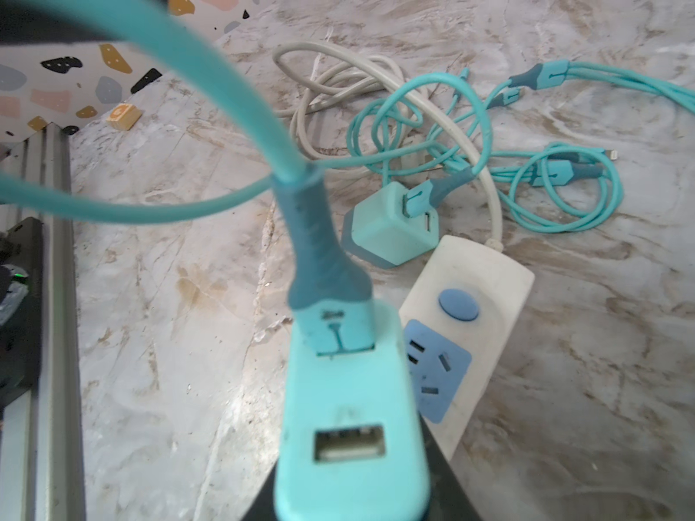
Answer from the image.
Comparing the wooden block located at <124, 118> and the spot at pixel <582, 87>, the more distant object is the wooden block located at <124, 118>.
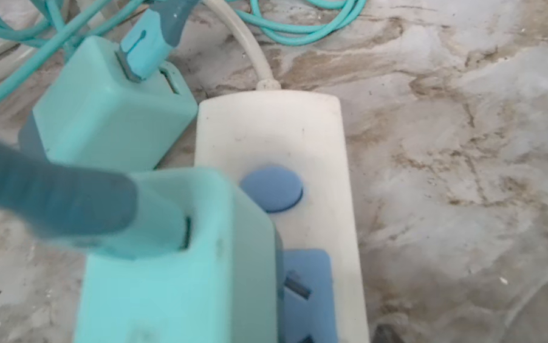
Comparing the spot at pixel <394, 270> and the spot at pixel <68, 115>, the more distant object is the spot at pixel <394, 270>.
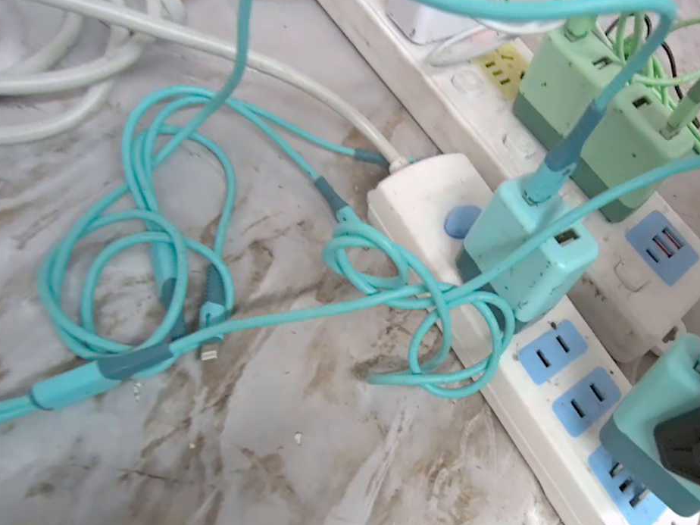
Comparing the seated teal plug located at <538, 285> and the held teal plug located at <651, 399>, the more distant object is the seated teal plug.
